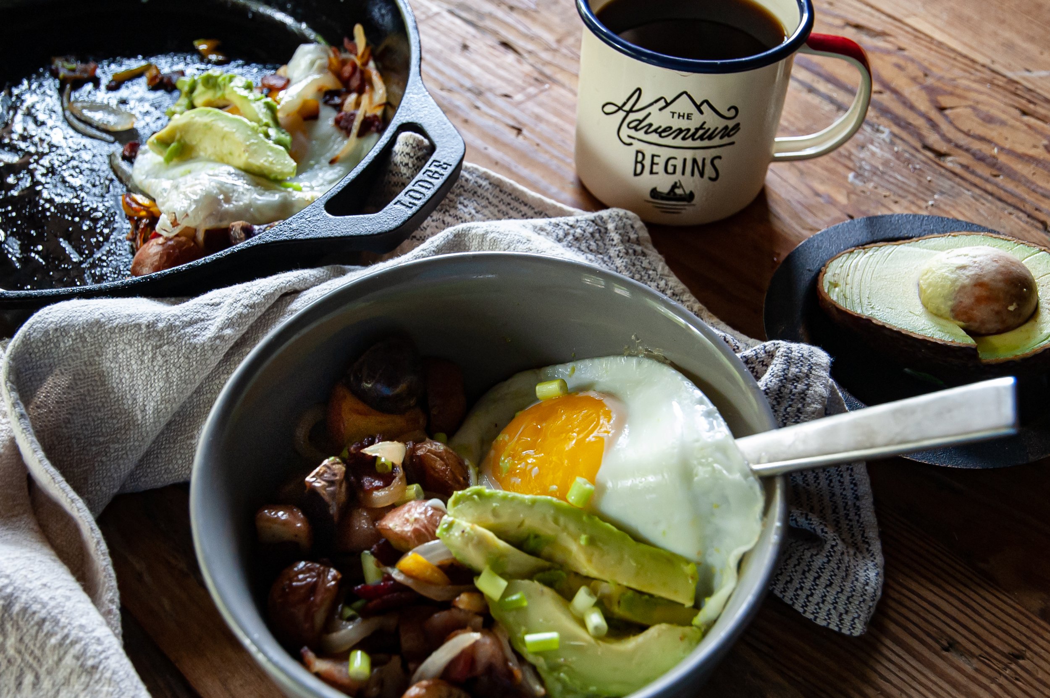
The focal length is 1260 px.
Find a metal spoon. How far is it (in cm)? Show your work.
Pixel: (887, 428)
Edge pixels: (744, 456), (1015, 403)
Size in the image = √((1015 - 744)² + (456 - 403)²) = 276 px
Real size ≈ 7.3 cm
Depth = focal length × real size / size in the image = 1260 × 7.3 / 276 = 33.3 cm
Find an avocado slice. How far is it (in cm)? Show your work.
Pixel: (576, 542)
Edge pixels: (452, 495), (694, 586)
Size in the image = √((694 - 452)² + (586 - 495)²) = 259 px
Real size ≈ 7.6 cm
Depth = focal length × real size / size in the image = 1260 × 7.6 / 259 = 37.0 cm
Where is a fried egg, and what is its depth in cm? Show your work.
Pixel: (626, 460)
Edge pixels: (490, 390), (761, 523)
Size in the image = √((761 - 490)² + (523 - 390)²) = 302 px
Real size ≈ 9.5 cm
Depth = focal length × real size / size in the image = 1260 × 9.5 / 302 = 39.6 cm
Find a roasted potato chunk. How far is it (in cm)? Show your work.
Pixel: (366, 419)
Edge pixels: (328, 414), (423, 426)
Size in the image = √((423 - 328)² + (426 - 414)²) = 96 px
Real size ≈ 3.2 cm
Depth = focal length × real size / size in the image = 1260 × 3.2 / 96 = 42.0 cm
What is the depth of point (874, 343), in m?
0.491
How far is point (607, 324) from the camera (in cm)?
42.4
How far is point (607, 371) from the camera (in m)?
0.425
